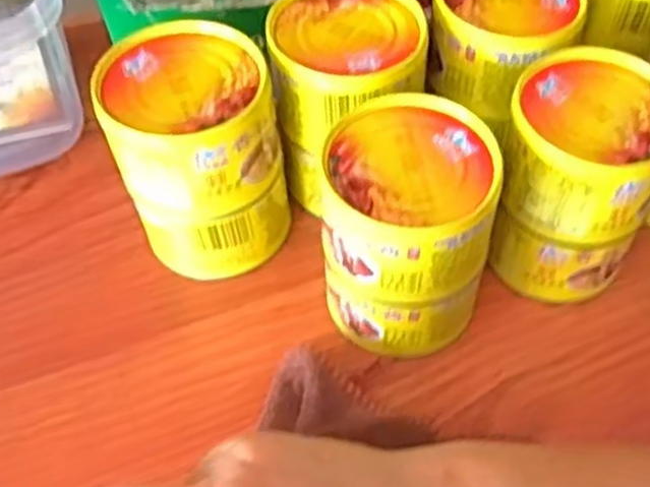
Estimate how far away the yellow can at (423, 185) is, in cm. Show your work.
Endpoints: (411, 94), (411, 302)
True span ≈ 8.7 cm
Span in the image = 302 - 94 = 208 px
Focal length ≈ 730 px
Distance = focal length · true span / span in the image = 730 · 8.7 / 208 = 30.5 cm
